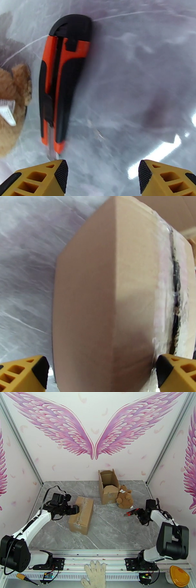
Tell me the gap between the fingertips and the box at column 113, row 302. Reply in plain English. Distance from the fingertips to the box at column 113, row 302: 1.8 in.
